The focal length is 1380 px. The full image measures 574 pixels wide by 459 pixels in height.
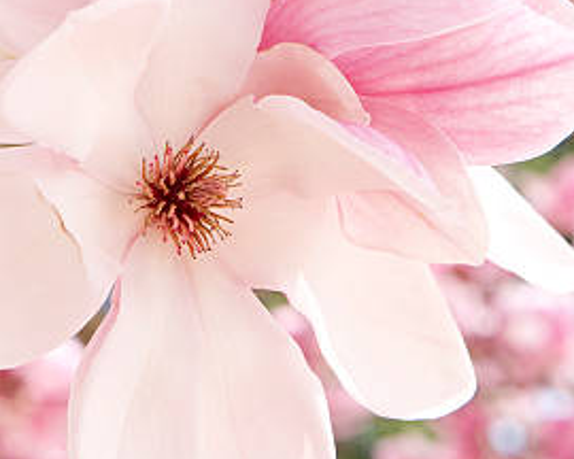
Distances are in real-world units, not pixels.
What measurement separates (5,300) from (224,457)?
84mm

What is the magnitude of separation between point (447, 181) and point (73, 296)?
0.37ft

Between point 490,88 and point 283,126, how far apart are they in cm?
6

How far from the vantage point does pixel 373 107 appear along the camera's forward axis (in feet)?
1.33

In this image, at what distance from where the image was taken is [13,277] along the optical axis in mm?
402

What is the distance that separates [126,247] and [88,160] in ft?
0.12

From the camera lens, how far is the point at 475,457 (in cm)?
176

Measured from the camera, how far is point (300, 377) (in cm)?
43

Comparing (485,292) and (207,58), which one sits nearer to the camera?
(207,58)

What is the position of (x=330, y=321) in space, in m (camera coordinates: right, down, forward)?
(0.01, 0.03, 0.44)

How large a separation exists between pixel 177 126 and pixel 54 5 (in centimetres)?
5

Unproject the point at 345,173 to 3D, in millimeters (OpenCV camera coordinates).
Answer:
(16, -16, 384)

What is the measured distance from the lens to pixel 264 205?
0.42 m

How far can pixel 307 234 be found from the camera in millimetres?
425

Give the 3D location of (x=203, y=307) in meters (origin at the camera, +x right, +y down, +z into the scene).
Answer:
(-0.03, 0.02, 0.44)

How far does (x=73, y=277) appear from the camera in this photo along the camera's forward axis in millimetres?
404

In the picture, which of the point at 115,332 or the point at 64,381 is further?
the point at 64,381

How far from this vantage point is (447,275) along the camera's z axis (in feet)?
5.34

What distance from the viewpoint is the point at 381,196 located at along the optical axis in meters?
0.40

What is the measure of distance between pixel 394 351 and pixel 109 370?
99 mm
